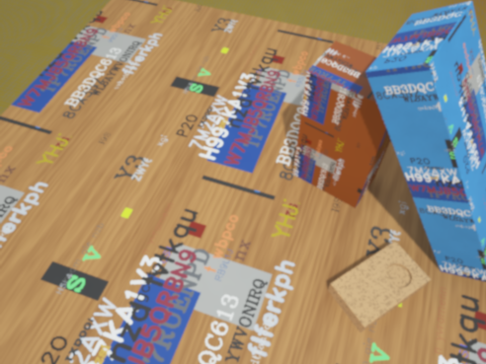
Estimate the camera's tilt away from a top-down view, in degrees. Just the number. 34
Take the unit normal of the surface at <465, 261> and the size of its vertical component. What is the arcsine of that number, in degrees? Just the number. 0
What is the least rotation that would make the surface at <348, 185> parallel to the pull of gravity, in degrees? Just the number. 0
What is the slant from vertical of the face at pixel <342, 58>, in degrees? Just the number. 90
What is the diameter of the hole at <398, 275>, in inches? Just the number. 0.9
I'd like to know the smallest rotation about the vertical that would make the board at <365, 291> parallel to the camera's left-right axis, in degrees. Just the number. 32
